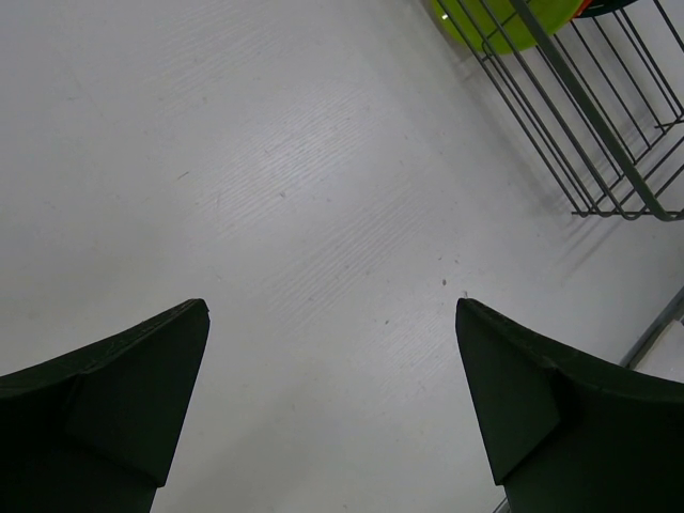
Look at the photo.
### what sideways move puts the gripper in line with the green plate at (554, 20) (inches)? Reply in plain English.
Laterally, the green plate at (554, 20) lies away from the gripper tips by 7.3 inches to the right.

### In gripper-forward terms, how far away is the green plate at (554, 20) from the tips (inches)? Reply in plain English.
The fingertips would come level with the green plate at (554, 20) after a forward move of 11.9 inches.

